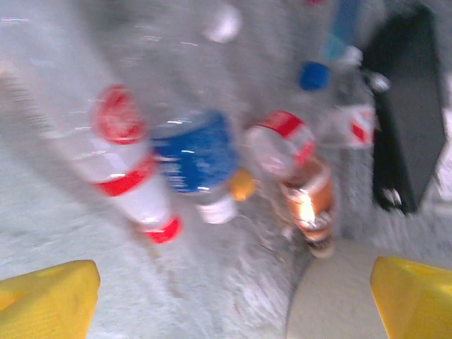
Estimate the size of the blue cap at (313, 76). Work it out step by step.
Actual size ≈ 3.0 cm
Opposite edges: (313, 62), (313, 90)
Size in pixels = 90 − 62 = 28 px
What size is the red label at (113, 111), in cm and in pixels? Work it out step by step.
Actual size ≈ 3.4 cm
Opposite edges: (103, 92), (129, 143)
Size in pixels = √((129 − 103)² + (143 − 92)²) = 57 px
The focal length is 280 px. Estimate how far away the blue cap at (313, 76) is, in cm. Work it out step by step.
Distance from the camera = focal length × actual size / size in pixels = 280 × 3.0 / 28 = 30.0 cm
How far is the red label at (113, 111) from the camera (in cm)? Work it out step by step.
Distance from the camera = focal length × actual size / size in pixels = 280 × 3.4 / 57 = 16.7 cm
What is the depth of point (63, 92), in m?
0.151
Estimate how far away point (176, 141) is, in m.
0.191
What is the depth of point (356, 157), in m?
0.377
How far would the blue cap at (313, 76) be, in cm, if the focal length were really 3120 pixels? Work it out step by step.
Distance from the camera = focal length × actual size / size in pixels = 3120 × 3.0 / 28 = 334.3 cm
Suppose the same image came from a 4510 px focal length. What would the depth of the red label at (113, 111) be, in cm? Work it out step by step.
Distance from the camera = focal length × actual size / size in pixels = 4510 × 3.4 / 57 = 269.0 cm
